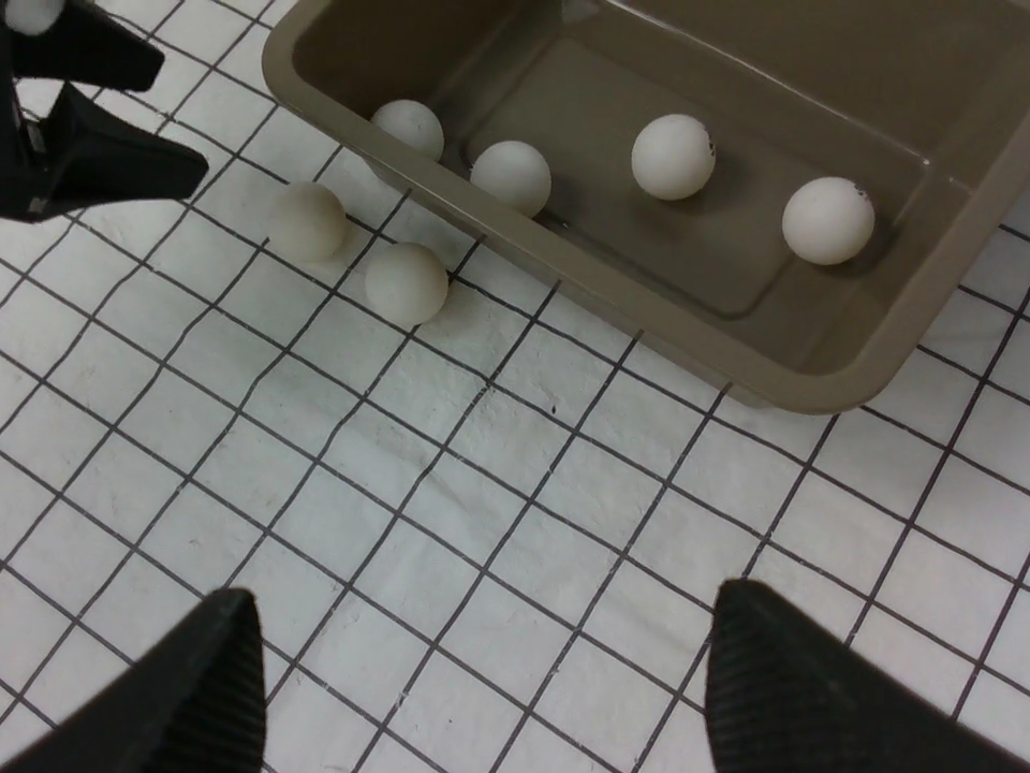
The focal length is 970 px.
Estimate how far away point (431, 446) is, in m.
0.456
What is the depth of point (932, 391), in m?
0.445
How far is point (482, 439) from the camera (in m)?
0.455
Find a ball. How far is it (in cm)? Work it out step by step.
Pixel: (827, 216)
Endpoints: (798, 190), (859, 251)
Apparent span = √((859 − 798)² + (251 − 190)²) = 86 px
Physical span ≈ 4.0 cm
Distance from the camera = focal length × physical span / apparent span = 970 × 4.0 / 86 = 45.1 cm
